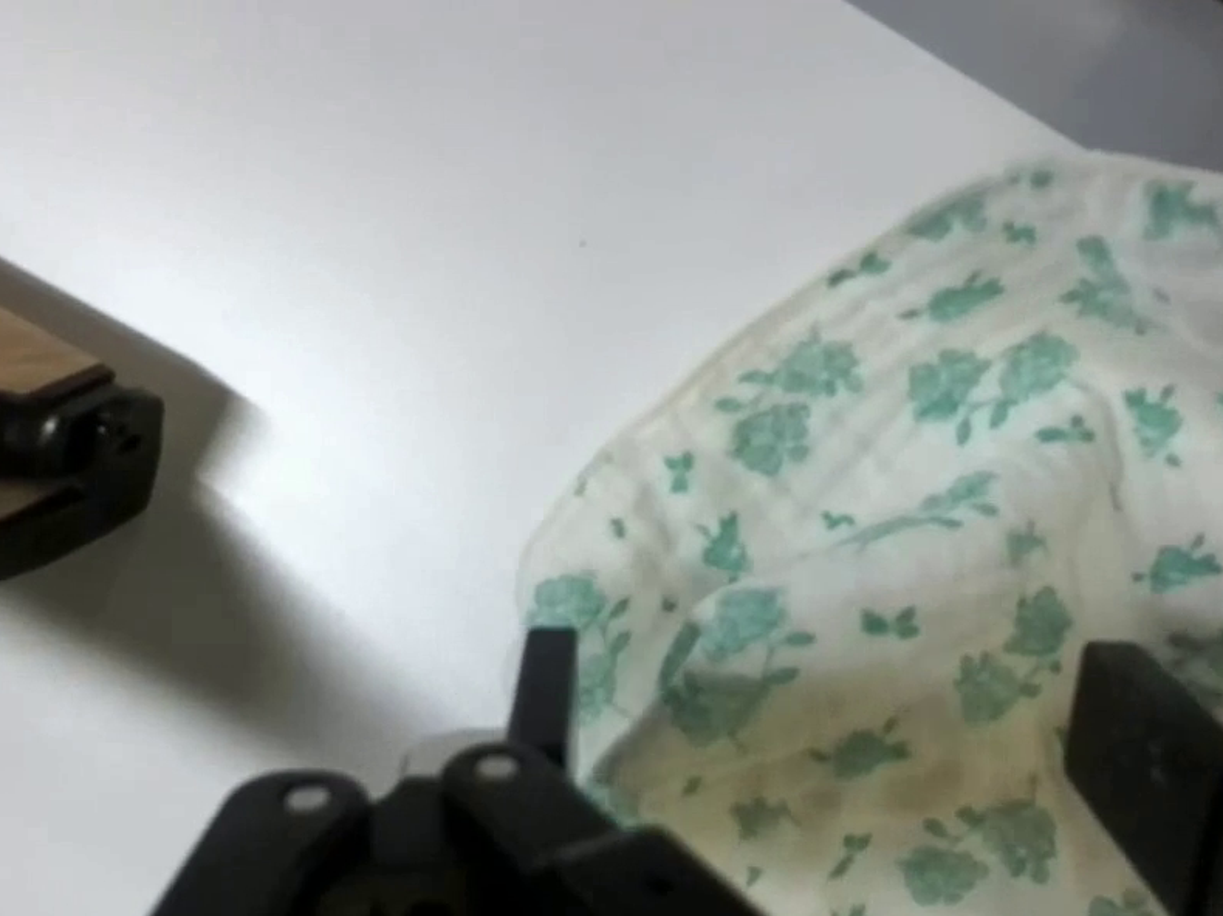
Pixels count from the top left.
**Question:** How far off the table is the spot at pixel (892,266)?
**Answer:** ~0.023 meters.

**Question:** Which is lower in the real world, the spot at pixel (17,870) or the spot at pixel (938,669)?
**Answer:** The spot at pixel (17,870).

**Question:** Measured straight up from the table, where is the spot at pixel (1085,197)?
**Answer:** ~0.042 meters.

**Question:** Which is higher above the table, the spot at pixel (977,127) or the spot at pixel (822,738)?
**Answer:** The spot at pixel (822,738).

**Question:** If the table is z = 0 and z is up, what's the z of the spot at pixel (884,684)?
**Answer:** ~0.028 meters.

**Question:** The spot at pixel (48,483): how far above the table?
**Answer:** ~0.026 meters.

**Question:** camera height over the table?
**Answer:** ~0.202 meters.

